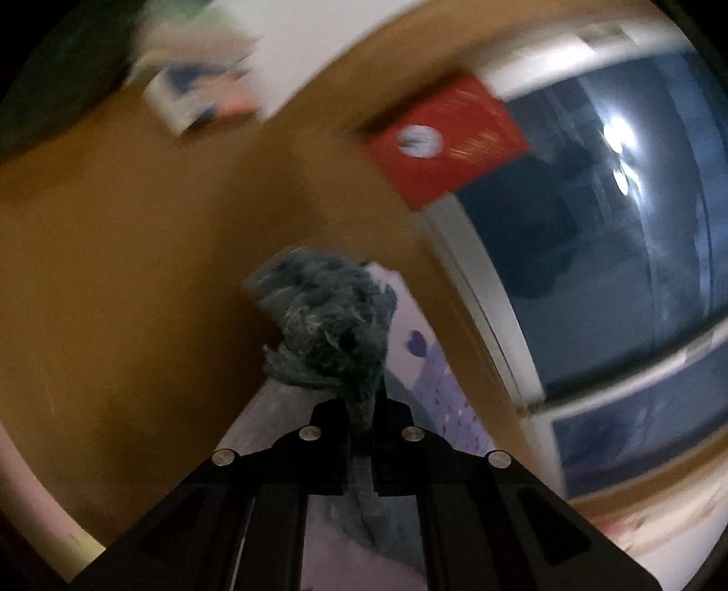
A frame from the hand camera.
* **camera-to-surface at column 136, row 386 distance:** 11.4 cm
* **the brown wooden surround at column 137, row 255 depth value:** 13.6 cm
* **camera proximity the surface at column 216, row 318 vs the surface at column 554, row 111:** The surface at column 216, row 318
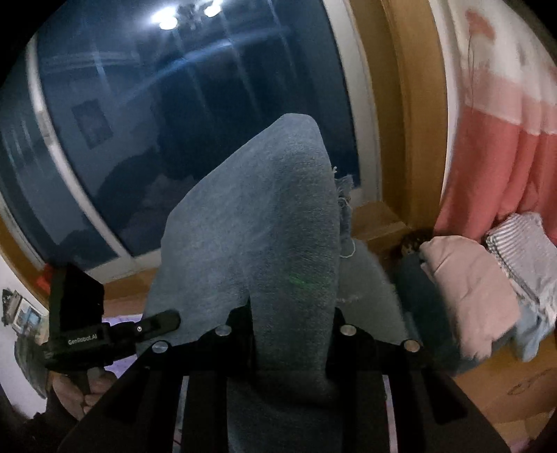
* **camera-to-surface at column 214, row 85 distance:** 31.8 cm
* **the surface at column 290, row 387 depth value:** 7.9 cm
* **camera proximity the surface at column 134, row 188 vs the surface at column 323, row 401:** The surface at column 323, row 401
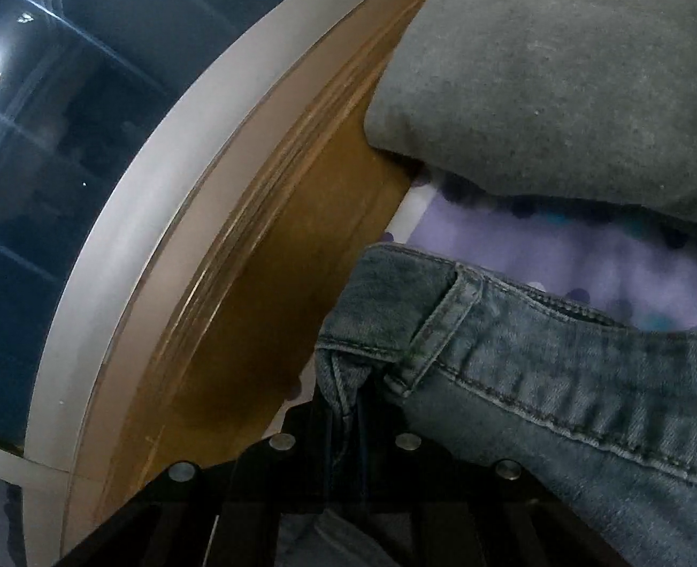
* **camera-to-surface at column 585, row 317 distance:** 9.8 cm
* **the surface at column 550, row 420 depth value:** 8.3 cm
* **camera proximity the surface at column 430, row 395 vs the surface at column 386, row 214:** The surface at column 430, row 395
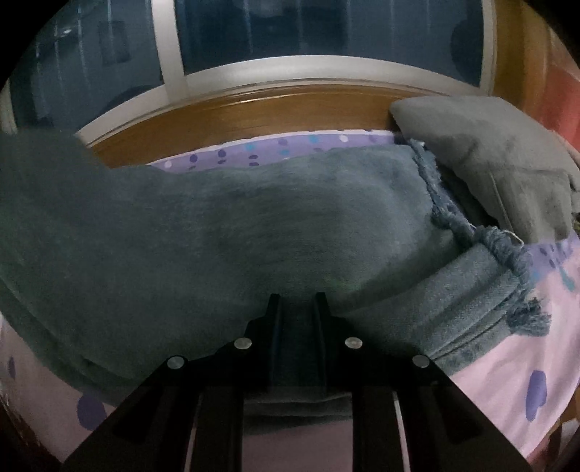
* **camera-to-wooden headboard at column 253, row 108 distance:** 26.1 cm
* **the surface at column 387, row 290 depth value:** 11.5 cm
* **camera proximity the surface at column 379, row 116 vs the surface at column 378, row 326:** The surface at column 378, row 326
